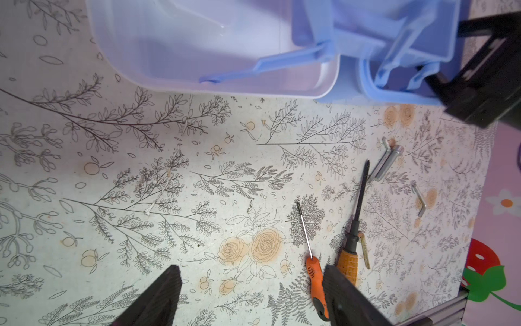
Sideways bump of the orange-and-black-handled screwdriver seen at (313, 268) with the gripper: trailing edge is left or right, camera view?
left

After a vertical flip of this frame, where would the orange handle seen at (348, 259) appear: right or left?
right

